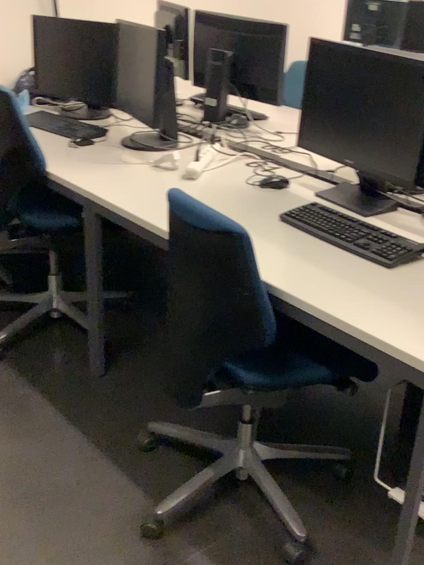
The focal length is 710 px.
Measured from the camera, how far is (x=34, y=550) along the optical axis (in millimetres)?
1901

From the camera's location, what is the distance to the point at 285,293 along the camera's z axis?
174 cm

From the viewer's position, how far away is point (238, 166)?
2725 mm

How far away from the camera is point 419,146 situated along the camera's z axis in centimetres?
208

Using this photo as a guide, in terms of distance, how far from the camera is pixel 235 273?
1645 millimetres

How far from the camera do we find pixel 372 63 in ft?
7.08

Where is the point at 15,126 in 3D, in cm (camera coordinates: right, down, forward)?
(-73, -58, 264)

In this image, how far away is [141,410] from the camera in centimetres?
250

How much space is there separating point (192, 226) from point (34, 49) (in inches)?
95.7

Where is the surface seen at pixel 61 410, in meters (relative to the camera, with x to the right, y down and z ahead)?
(-0.52, 0.44, 2.48)

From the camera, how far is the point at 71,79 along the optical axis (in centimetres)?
346

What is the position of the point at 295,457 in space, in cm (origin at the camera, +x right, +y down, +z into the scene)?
(26, 53, 215)

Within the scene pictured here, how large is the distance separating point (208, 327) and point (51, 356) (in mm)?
1212

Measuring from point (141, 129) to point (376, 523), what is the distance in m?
1.96

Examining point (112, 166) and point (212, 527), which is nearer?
point (212, 527)

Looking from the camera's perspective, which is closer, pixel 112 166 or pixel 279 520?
pixel 279 520

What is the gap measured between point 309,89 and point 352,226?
0.54m

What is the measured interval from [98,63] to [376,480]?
7.52 feet

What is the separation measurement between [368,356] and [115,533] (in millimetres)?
862

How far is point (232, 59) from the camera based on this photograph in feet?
10.8
